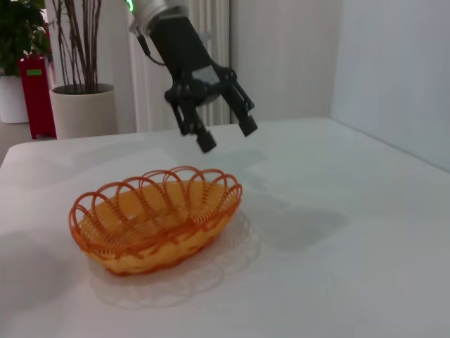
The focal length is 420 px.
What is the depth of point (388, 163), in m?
0.62
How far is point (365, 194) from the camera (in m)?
0.52
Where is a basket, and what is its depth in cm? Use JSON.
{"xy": [139, 225], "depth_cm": 43.8}
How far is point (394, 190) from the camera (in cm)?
52.6
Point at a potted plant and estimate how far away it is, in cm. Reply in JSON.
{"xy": [83, 103], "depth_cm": 197.8}
